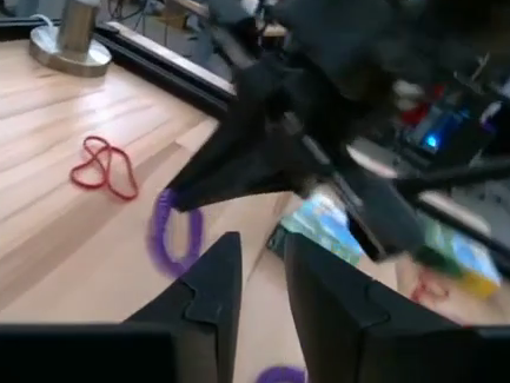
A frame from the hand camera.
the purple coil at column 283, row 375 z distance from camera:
238 mm
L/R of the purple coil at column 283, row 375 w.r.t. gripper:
Right
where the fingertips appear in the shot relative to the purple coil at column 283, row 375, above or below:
Above
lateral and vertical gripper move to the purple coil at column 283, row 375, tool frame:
23 mm to the right, 137 mm down
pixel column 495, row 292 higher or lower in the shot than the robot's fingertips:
Lower
